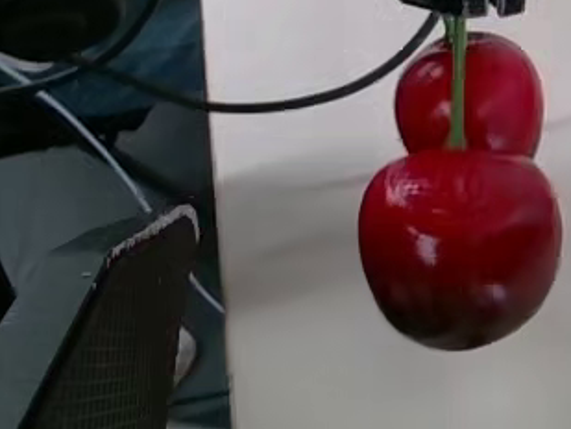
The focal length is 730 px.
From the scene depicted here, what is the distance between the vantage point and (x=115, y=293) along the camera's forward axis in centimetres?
7.7

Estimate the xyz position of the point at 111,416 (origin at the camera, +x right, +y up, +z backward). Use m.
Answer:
(-0.017, -0.020, -0.074)

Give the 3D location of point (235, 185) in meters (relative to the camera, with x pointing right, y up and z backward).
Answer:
(-0.027, 0.016, -0.400)

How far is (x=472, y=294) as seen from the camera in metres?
0.095

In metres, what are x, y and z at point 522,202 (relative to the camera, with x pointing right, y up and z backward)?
(0.032, 0.002, -0.096)

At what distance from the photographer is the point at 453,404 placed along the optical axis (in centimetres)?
28.1

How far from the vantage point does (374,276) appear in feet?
0.334

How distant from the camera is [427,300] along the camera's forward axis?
96 millimetres

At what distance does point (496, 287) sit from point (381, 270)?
16 mm

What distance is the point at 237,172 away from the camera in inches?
15.97

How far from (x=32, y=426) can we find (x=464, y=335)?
2.27 inches

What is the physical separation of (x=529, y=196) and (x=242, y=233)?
0.287 metres

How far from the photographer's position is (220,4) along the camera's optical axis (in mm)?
524

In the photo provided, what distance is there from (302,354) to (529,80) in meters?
0.228

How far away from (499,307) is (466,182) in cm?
1.8

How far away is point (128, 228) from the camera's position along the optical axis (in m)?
0.092

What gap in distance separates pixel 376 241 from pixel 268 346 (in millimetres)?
239

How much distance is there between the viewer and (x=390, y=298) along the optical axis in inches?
3.93
